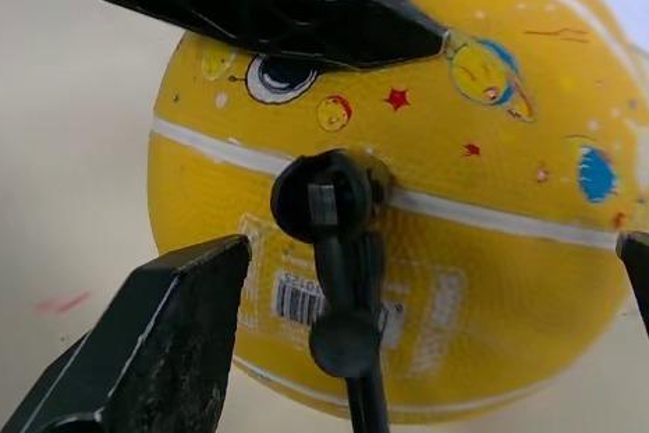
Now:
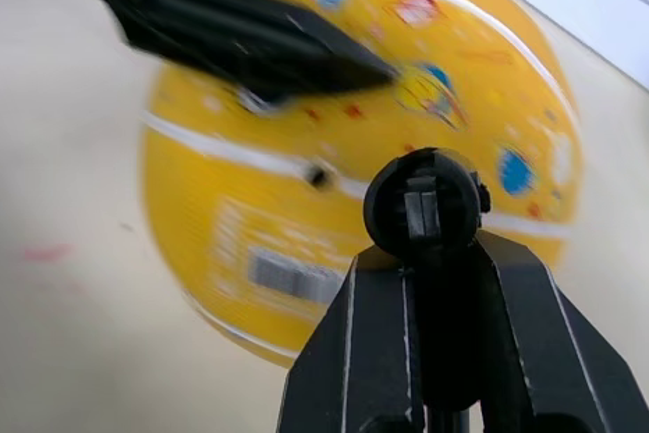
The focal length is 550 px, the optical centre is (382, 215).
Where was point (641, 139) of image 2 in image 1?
out of view
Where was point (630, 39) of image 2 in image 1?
out of view
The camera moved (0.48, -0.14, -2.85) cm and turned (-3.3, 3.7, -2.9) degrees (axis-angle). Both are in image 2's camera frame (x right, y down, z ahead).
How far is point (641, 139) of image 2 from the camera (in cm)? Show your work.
Match in image 1: out of view, so can't triangulate
Depth ≈ 37.9 cm
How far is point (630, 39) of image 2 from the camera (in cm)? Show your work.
Match in image 1: out of view, so can't triangulate
Depth ≈ 38.1 cm
